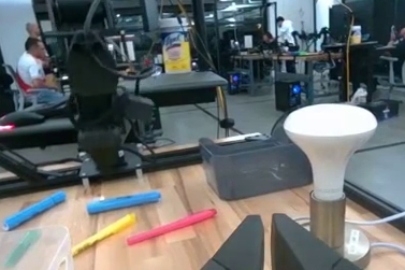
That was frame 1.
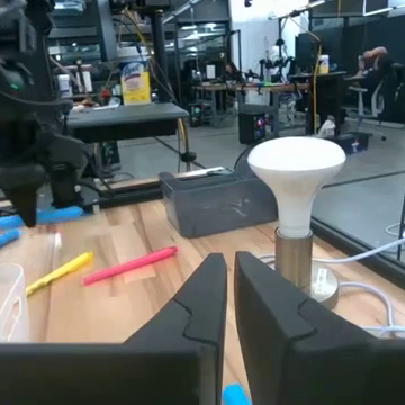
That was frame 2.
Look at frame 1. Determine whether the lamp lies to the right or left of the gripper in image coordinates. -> right
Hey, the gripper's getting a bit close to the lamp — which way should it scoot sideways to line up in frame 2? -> right
